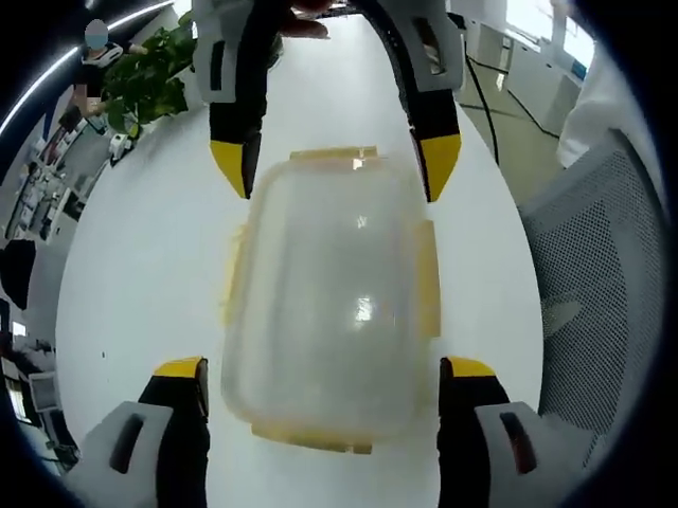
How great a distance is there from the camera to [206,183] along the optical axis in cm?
26.6

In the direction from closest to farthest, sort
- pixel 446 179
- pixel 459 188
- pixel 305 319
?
pixel 446 179
pixel 305 319
pixel 459 188

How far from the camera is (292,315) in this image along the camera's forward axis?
0.588 ft

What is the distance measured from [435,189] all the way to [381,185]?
0.352 feet

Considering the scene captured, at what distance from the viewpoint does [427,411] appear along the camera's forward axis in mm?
132

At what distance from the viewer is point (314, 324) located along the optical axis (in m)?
0.174

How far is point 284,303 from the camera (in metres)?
0.185

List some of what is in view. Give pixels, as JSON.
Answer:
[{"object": "white table", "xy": [138, 265]}]

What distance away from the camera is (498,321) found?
14.6 centimetres

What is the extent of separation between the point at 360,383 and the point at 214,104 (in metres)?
0.201

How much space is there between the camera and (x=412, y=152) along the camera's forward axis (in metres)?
0.224

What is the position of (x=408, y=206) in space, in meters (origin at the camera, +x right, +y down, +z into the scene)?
(0.069, -0.046, 0.199)

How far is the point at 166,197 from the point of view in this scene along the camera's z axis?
0.922 ft

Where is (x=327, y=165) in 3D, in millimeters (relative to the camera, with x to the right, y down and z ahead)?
(-8, -100, 234)

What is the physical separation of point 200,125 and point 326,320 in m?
0.469

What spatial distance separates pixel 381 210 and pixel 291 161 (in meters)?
0.126

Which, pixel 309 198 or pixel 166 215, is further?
pixel 166 215

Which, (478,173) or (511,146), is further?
(511,146)
